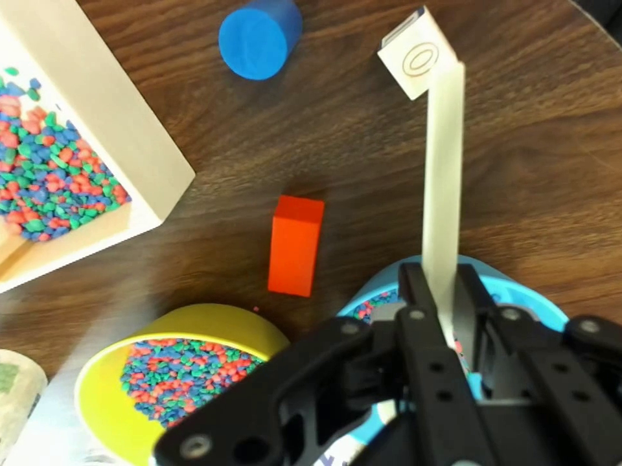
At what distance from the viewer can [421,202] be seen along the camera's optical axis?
1.013ft

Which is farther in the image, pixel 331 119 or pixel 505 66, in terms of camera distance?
pixel 331 119

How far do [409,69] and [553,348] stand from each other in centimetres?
17.4

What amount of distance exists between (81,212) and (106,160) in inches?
3.67

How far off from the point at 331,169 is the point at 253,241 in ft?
0.261

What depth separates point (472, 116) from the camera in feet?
0.900

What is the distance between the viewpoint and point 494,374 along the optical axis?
0.407 ft

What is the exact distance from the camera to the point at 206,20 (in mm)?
265

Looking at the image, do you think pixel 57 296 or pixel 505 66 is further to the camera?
pixel 57 296

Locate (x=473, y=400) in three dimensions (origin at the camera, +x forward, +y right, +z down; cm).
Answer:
(8.5, 3.0, 3.1)

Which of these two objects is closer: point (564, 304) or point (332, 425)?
point (332, 425)

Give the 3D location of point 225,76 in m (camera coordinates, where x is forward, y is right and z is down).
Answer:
(0.280, -0.048, -0.091)

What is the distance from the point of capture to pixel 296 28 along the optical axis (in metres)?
0.241

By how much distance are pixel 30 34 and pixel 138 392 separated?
270 millimetres

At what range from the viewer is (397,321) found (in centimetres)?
12.4

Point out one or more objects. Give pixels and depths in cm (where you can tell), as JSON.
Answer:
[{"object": "yellow bowl", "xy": [227, 318], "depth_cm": 34.0}, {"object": "wooden square box", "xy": [105, 110], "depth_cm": 25.6}, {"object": "spoon handle", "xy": [445, 169], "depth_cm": 15.3}, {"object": "blue bowl", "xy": [535, 301]}]

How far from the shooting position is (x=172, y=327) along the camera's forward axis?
12.37 inches

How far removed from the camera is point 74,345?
1.367 feet
